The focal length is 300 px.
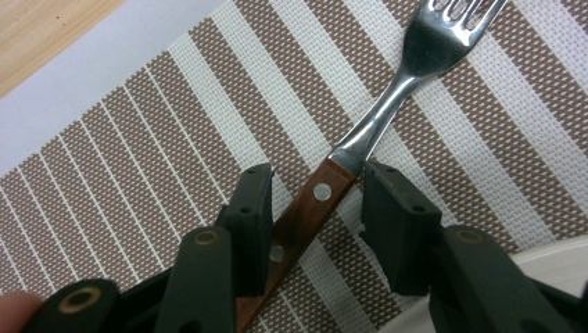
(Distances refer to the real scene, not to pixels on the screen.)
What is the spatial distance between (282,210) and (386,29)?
0.079 meters

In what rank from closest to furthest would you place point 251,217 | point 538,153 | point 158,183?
point 251,217, point 538,153, point 158,183

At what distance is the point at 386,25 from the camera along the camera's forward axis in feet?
0.373

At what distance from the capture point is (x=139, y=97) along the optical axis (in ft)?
0.425

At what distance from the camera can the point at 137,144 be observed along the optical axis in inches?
5.05

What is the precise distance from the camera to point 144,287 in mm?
61

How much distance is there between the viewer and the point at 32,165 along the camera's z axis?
0.137m

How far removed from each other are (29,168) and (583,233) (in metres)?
0.222

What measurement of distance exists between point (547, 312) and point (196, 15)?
0.473 feet

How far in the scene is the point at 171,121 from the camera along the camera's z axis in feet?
0.414

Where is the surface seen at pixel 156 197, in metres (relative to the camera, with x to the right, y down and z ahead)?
(-0.057, 0.013, 0.125)

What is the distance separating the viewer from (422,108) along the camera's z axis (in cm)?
11.0

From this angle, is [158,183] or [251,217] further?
[158,183]

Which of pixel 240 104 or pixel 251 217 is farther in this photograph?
pixel 240 104

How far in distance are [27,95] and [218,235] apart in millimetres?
142

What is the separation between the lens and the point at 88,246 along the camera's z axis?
12.9 centimetres

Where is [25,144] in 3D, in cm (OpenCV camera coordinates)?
(-12.4, -1.0, 13.9)
